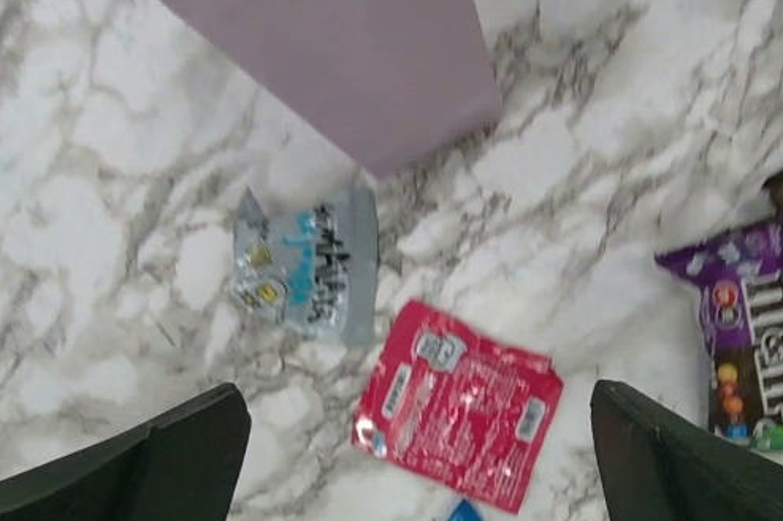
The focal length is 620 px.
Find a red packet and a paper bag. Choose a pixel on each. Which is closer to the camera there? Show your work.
Red packet: at (458, 422), depth ≈ 33.9 cm
Paper bag: at (351, 41), depth ≈ 21.8 cm
Depths: 21.8 < 33.9
Closer: paper bag
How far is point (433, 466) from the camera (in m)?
0.342
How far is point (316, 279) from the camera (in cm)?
34.5
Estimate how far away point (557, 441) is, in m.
0.339
